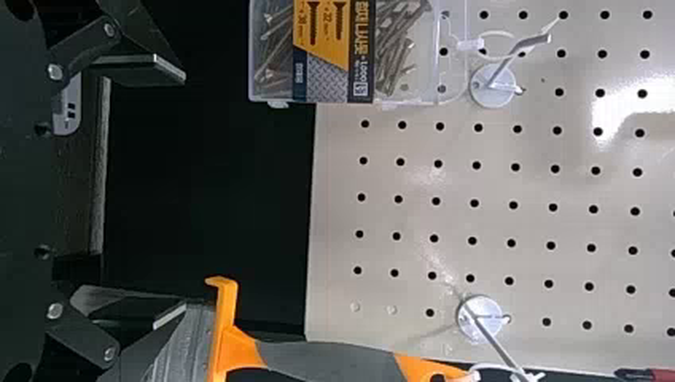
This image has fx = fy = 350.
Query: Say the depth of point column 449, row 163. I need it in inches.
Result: 10.5 inches
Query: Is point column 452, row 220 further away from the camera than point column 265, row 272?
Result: no
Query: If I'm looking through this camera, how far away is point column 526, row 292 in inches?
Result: 10.3 inches
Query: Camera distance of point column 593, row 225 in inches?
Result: 10.1 inches
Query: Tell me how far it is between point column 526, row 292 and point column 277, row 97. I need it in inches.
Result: 9.0 inches
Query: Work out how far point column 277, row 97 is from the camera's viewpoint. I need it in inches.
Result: 7.3 inches
